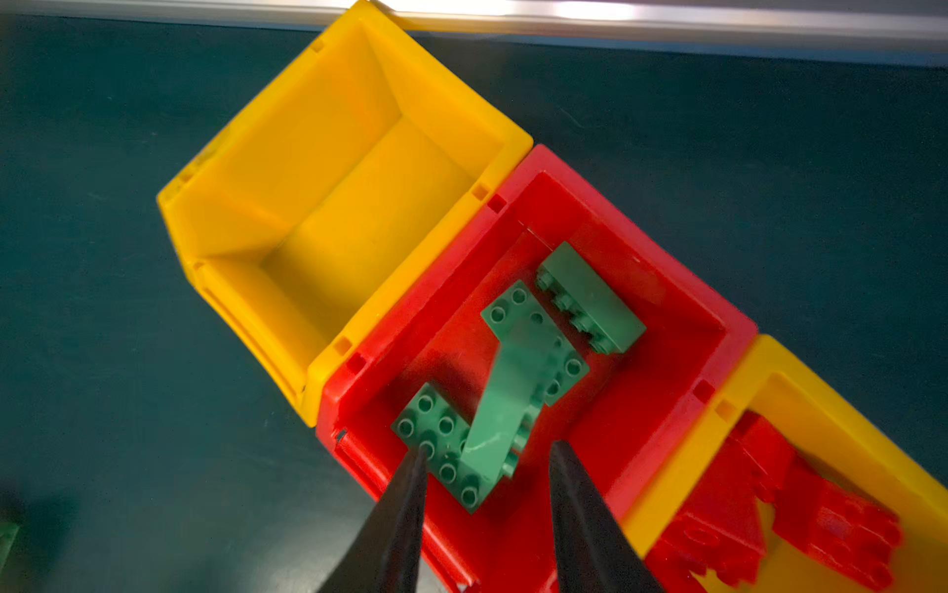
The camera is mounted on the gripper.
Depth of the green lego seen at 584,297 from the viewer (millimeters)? 186 mm.
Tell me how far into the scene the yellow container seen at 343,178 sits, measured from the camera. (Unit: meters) 0.230 m.
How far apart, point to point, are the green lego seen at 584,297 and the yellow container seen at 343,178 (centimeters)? 17.5 cm.
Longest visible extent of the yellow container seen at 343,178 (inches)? 6.9 in.
